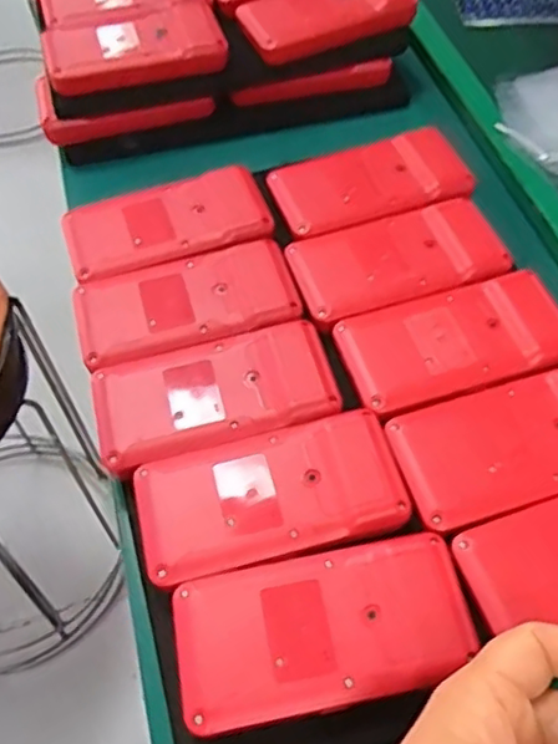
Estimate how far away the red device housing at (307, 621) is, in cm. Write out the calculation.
Edge pixels: (176, 664), (466, 601)
Real size ≈ 12.3 cm
Size in pixels = √((466 - 176)² + (664 - 601)²) = 297 px
Focal length ≈ 740 px
Depth = focal length · real size / size in pixels = 740 · 12.3 / 297 = 30.6 cm
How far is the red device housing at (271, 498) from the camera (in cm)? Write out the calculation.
Edge pixels: (140, 529), (396, 464)
Real size ≈ 12.3 cm
Size in pixels = √((396 - 140)² + (529 - 464)²) = 264 px
Depth = focal length · real size / size in pixels = 740 · 12.3 / 264 = 34.5 cm
